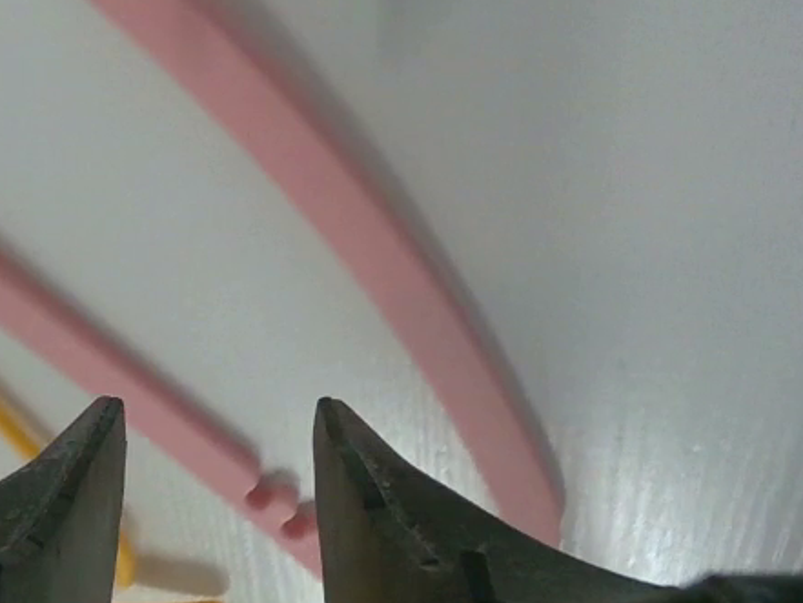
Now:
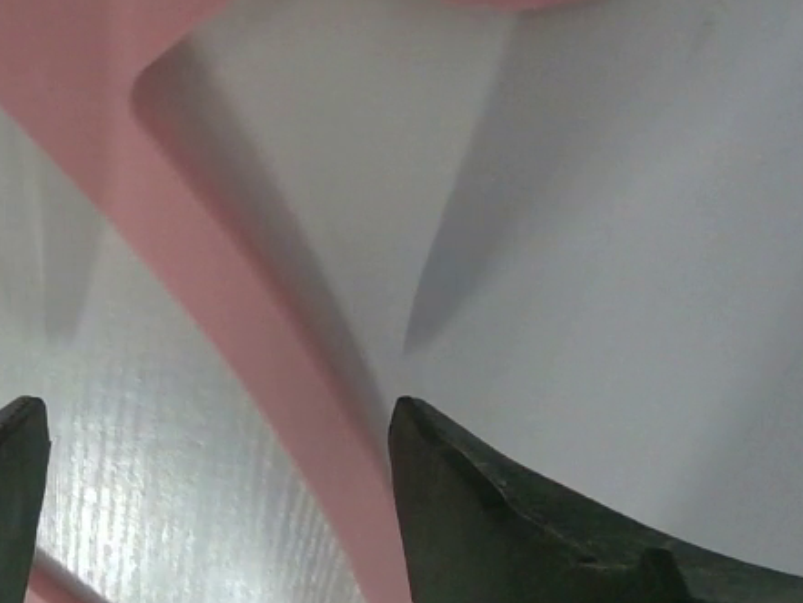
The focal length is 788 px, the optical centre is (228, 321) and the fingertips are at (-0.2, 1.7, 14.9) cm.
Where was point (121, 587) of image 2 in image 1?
[230, 397]
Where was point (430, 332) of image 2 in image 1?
[402, 53]
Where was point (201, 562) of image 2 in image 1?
[295, 371]
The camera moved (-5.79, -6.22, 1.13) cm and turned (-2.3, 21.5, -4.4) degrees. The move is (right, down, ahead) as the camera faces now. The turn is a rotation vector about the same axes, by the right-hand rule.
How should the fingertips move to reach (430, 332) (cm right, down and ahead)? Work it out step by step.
Same point in image 1: (402, 53)
Lens distortion: small
With the camera's turn undone = (402, 53) rotated by (2.3, -21.5, 4.4) degrees = (124, 24)
Disparity in y = 24 - 332 = -308 px
Pixels from centre = 24 - 321 = -297 px
Depth = (focal length * move down - pixels from centre * move ahead) / disparity = (788 * (-6.22) - (-297) * 1.13) / (-308) = (-4901.36 - (-335.61)) / (-308) = -4565.75 / (-308) = 14.8 cm
Right of the camera = (x - centre x) * depth / focal length = (430 - 228) * 14.8 / 788 = 3.8 cm
Down from the camera = (y - centre y) * depth / focal length = (332 - 321) * 14.8 / 788 = 0.2 cm
From the fingertips = (right, down, depth) - fingertips = (3.8, 0.2, 14.8) - (-0.2, 1.7, 14.9) = (4.0, -1.5, -0.1) cm
Between the fingers? maybe
